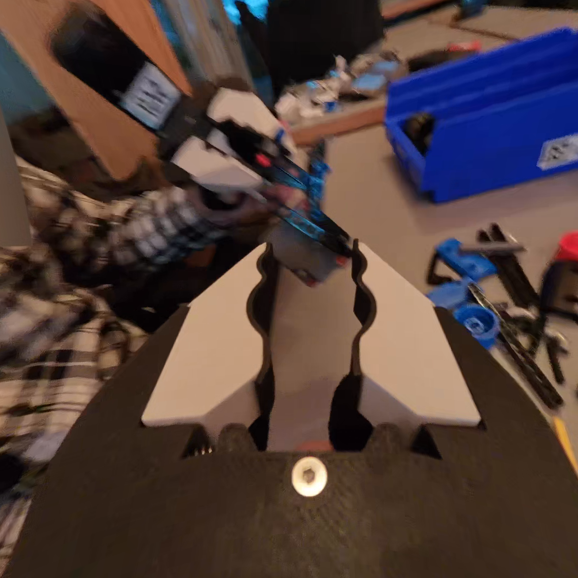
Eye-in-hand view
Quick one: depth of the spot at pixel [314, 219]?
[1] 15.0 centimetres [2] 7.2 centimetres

[1]

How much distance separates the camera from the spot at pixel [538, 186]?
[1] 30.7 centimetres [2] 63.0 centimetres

[1]

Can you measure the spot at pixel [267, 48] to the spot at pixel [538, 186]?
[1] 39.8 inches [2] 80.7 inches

[1]

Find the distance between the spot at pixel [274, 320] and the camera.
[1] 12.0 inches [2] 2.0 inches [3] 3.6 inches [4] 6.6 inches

[1]

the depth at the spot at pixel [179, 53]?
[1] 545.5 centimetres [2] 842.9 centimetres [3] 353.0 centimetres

[3]

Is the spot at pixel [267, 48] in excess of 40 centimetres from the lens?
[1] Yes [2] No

[1]

